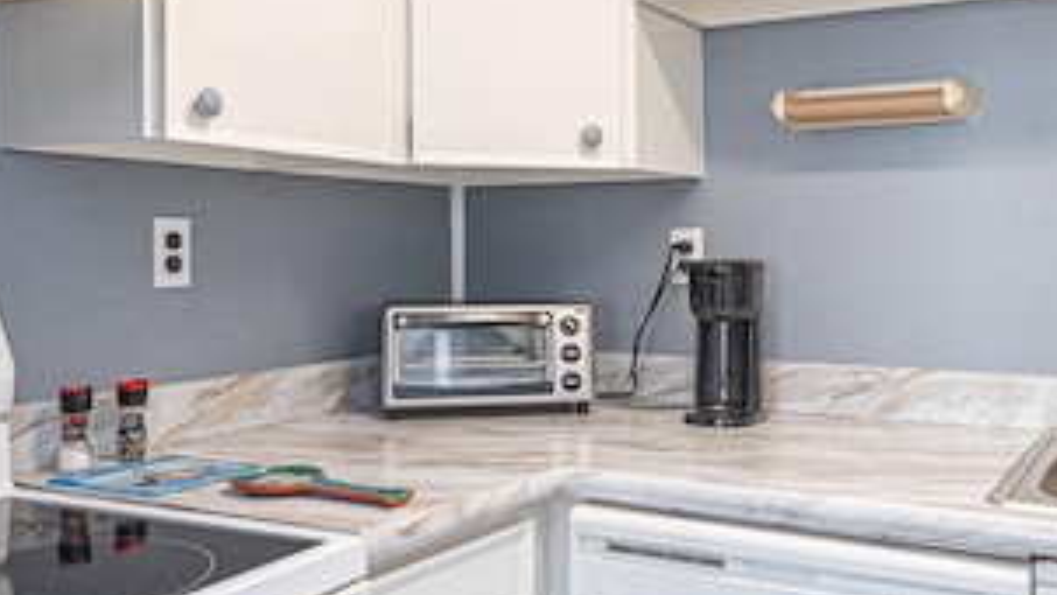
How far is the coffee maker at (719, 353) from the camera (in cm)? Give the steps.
Edges: (725, 258), (725, 427)
Physical size ≈ 31.5 cm
Apparent size = 427 − 258 = 169 px
Focal length ≈ 1080 px
Depth = focal length × physical size / apparent size = 1080 × 31.5 / 169 = 201.3 cm
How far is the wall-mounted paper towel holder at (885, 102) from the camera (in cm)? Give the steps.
Edges: (772, 111), (977, 99)
Physical size ≈ 37.9 cm
Apparent size = √((977 − 772)² + (111 − 99)²) = 205 px
Depth = focal length × physical size / apparent size = 1080 × 37.9 / 205 = 199.7 cm
